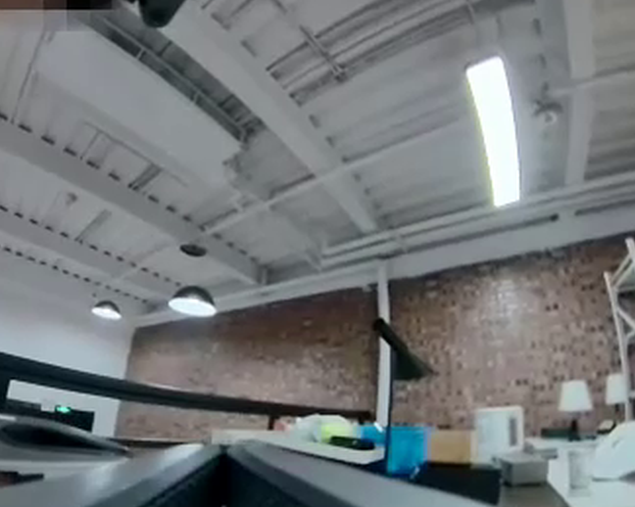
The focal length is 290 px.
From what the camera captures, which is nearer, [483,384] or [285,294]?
[483,384]

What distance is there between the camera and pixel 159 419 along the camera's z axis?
4.072 meters

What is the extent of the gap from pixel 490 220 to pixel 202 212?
2.926 m

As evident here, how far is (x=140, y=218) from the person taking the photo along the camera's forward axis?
2.774 metres

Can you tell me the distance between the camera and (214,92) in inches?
78.13

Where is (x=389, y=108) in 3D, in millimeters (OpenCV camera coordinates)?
(563, -1072, 2220)

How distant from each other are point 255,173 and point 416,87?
1.504m

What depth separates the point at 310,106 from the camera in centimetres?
219.0

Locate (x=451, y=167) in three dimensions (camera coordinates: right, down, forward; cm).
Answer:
(121.6, -77.6, 270.7)

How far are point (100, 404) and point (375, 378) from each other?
18.633ft

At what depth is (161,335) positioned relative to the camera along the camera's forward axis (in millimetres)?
5116

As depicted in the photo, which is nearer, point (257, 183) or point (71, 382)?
point (71, 382)

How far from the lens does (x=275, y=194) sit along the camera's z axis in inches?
115.21

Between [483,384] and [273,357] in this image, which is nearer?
[483,384]

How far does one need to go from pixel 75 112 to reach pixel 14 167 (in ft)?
4.669

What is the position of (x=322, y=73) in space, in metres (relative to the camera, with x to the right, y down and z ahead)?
(0.087, -1.230, 1.964)

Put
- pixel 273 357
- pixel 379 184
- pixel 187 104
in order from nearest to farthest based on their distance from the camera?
1. pixel 187 104
2. pixel 379 184
3. pixel 273 357

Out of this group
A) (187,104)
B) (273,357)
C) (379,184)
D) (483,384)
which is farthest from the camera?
(273,357)

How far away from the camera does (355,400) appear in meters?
2.881

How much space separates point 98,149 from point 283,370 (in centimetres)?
321.5

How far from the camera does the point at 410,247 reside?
10.921 feet

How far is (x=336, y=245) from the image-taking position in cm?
330.1

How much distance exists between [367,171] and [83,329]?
5712 mm
